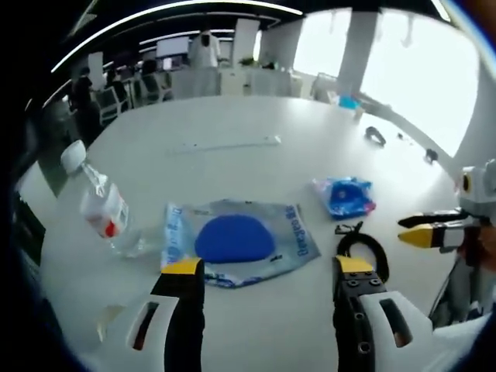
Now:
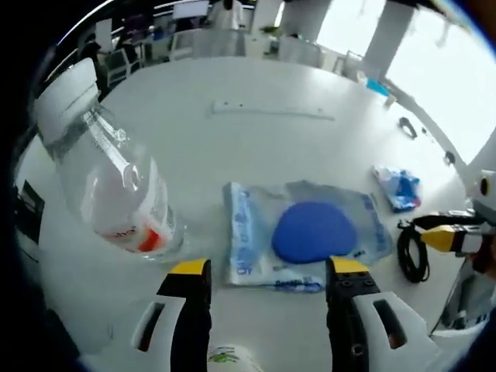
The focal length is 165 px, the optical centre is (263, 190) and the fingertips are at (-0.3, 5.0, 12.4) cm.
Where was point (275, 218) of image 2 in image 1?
[198, 229]
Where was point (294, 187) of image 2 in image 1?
[217, 205]
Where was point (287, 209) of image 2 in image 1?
[208, 222]
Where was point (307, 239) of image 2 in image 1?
[222, 244]
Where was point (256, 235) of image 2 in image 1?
[183, 241]
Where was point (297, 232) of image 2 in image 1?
[215, 239]
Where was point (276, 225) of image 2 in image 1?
[198, 233]
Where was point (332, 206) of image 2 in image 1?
[251, 218]
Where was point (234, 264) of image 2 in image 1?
[164, 256]
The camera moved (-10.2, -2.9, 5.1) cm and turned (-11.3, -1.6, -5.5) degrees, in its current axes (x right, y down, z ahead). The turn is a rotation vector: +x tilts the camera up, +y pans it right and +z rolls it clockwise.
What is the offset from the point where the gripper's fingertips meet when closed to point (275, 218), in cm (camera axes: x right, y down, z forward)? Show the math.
Match in image 1: (198, 229)
Lens distortion: too large to triangulate
Depth ≈ 17.9 cm
Right of the camera = (x - centre x) * depth / focal length = (275 - 263) * 17.9 / 165 = 1.3 cm
Down from the camera = (y - centre y) * depth / focal length = (218 - 190) * 17.9 / 165 = 3.0 cm
From the fingertips = (right, down, depth) - fingertips = (1.3, 3.0, 17.9) - (-0.3, 5.0, 12.4) = (1.6, -2.0, 5.5) cm
Would closing now pinch that exact spot? no
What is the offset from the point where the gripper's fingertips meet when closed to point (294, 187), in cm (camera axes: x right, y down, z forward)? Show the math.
Match in image 1: (217, 205)
Lens distortion: small
Corrected for the turn = (217, 205) rotated by (11.3, 1.6, 5.5) degrees = (222, 168)
Parallax in x = 222 - 294 = -72 px
Pixels from centre = 222 - 263 = -41 px
Depth = (focal length * move right - pixels from centre * move ahead) / parallax = (165 * (-10.2) - (-41) * 5.1) / (-72) = (-1683 - (-209.1)) / (-72) = -1473.9 / (-72) = 20.5 cm
Right of the camera = (x - centre x) * depth / focal length = (294 - 263) * 20.5 / 165 = 3.9 cm
Down from the camera = (y - centre y) * depth / focal length = (187 - 190) * 20.5 / 165 = -0.4 cm
From the fingertips = (right, down, depth) - fingertips = (3.9, -0.4, 20.5) - (-0.3, 5.0, 12.4) = (4.2, -5.4, 8.1) cm
Would closing now pinch that exact spot? no
